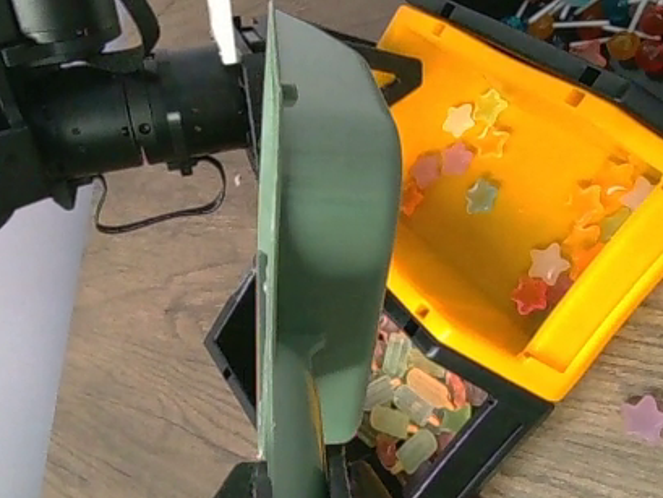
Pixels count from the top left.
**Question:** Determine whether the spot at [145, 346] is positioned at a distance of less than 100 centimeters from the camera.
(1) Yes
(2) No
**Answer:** (1) Yes

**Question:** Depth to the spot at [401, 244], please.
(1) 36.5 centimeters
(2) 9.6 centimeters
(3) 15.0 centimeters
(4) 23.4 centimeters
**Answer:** (1) 36.5 centimeters

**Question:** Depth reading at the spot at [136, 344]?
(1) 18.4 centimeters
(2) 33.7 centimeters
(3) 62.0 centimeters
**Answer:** (3) 62.0 centimeters

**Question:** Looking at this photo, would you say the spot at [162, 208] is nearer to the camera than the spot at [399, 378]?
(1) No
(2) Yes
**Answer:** (1) No

